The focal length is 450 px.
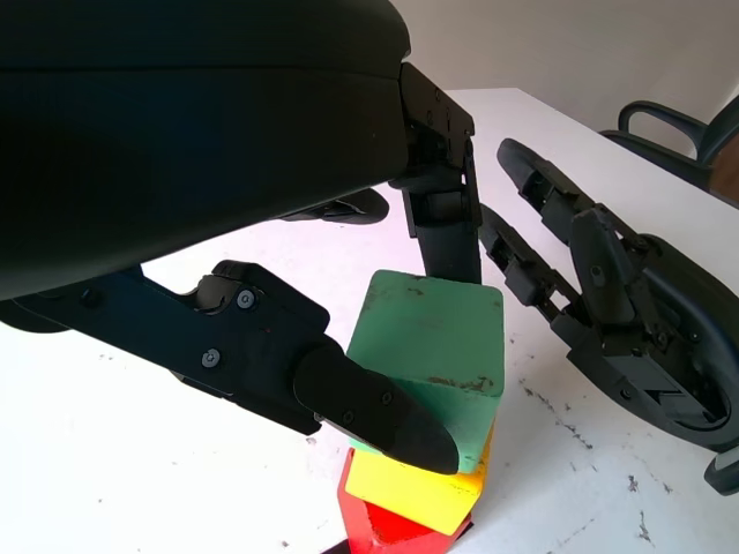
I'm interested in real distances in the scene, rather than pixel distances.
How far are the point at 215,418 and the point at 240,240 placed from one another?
0.577 ft

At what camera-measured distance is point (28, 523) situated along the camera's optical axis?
0.723 ft

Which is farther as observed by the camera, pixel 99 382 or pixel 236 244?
pixel 236 244

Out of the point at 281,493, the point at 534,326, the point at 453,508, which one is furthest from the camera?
the point at 534,326

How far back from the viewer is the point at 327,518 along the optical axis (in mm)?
240

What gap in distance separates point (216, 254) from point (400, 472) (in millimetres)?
270

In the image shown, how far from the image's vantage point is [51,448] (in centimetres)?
24.8

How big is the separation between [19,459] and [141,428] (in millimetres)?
60

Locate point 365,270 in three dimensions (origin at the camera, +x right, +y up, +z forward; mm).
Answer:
(-3, 2, 390)

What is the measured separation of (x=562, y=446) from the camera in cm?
28.3

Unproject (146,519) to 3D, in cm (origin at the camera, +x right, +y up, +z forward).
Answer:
(-11.3, -12.6, 22.8)

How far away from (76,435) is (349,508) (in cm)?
16.1

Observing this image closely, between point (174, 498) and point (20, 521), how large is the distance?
0.231 ft

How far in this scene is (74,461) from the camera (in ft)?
0.802

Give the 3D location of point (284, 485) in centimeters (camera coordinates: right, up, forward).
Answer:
(-4.7, -11.8, 25.0)

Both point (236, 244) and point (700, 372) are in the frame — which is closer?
point (700, 372)

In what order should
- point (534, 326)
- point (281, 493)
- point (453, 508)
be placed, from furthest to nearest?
1. point (534, 326)
2. point (281, 493)
3. point (453, 508)

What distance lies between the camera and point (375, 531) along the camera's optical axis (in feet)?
0.617

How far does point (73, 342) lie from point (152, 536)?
0.476 ft

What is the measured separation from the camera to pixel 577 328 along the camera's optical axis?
0.904ft

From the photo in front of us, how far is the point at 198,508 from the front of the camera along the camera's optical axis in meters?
0.236

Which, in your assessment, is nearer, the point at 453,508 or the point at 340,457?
the point at 453,508

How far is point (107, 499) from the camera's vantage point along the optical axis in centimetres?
23.3
